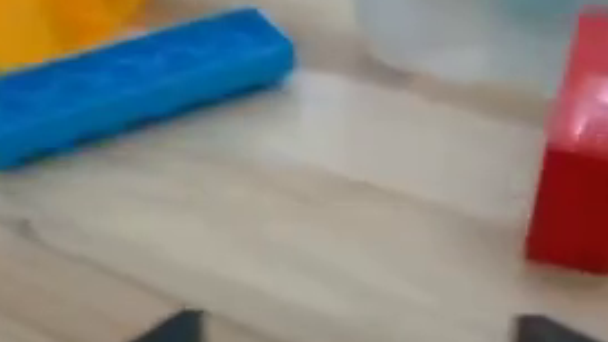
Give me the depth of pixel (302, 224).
~7.0in
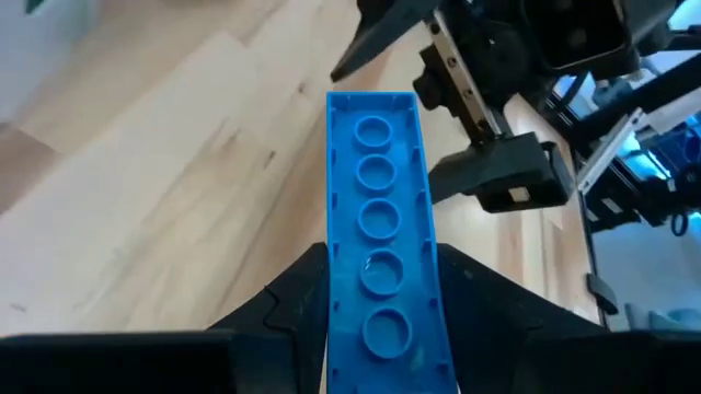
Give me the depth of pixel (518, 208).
~8.8in
